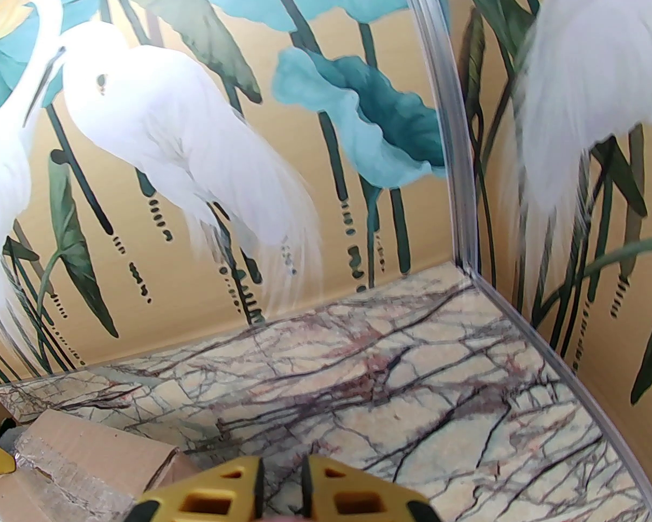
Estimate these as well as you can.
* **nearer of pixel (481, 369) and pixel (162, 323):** pixel (481, 369)
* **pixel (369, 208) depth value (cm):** 58.8
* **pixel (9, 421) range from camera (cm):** 32.4
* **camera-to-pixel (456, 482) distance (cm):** 28.9
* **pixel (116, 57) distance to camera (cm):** 39.6
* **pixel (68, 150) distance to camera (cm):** 43.3
